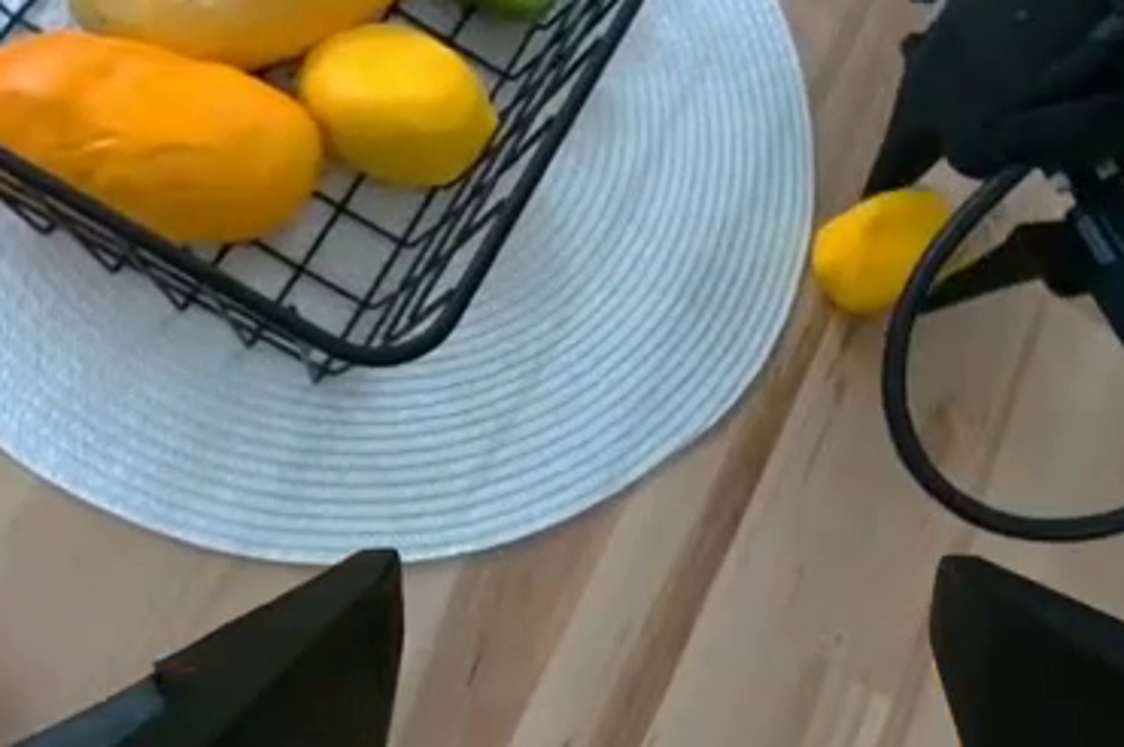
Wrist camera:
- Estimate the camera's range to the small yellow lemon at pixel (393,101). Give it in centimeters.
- 32.5 centimeters.
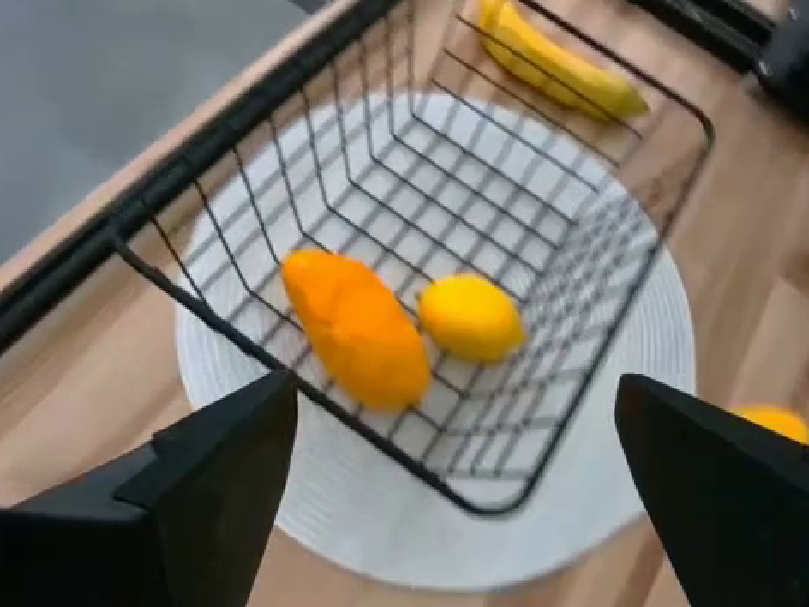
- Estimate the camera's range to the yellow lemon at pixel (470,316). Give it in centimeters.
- 34.0 centimeters.
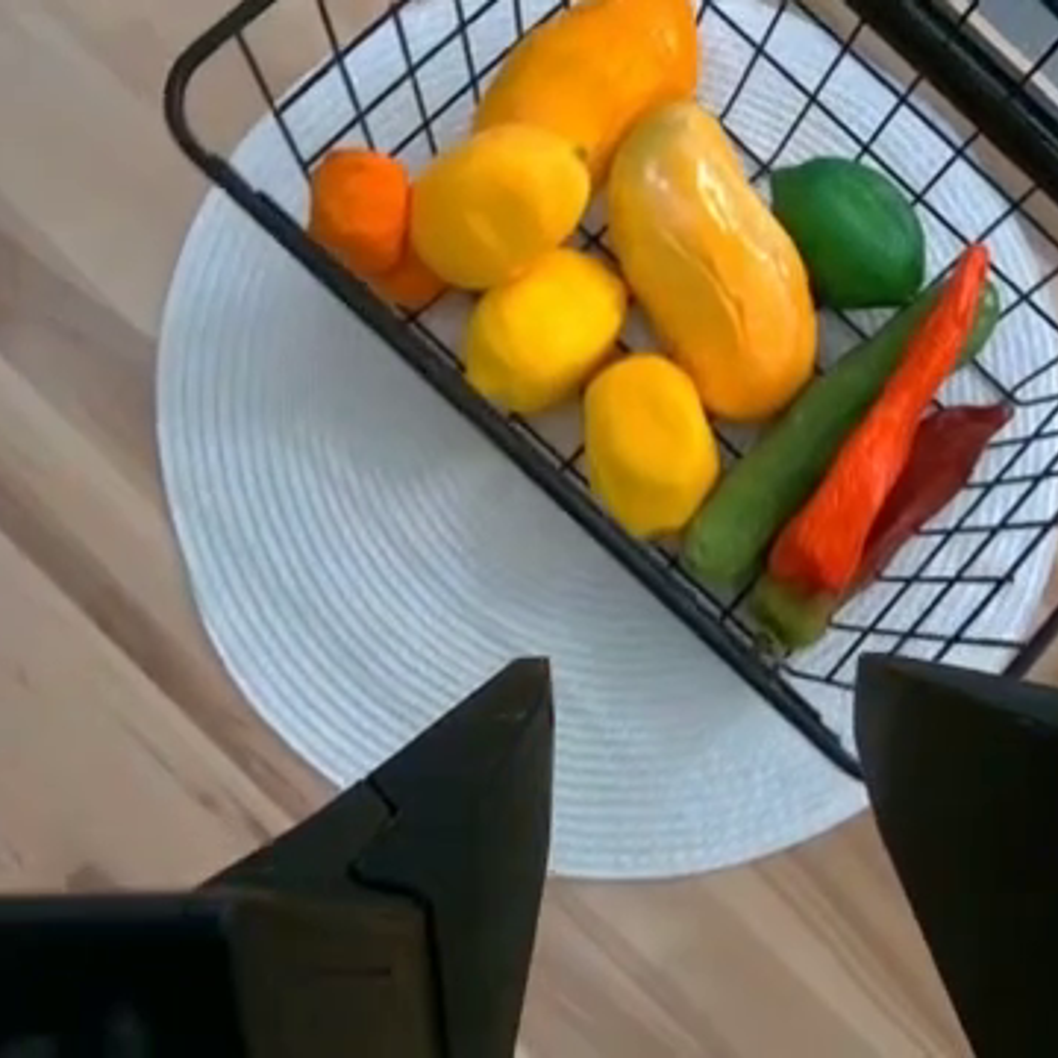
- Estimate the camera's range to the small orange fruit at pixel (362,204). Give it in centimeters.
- 31.2 centimeters.
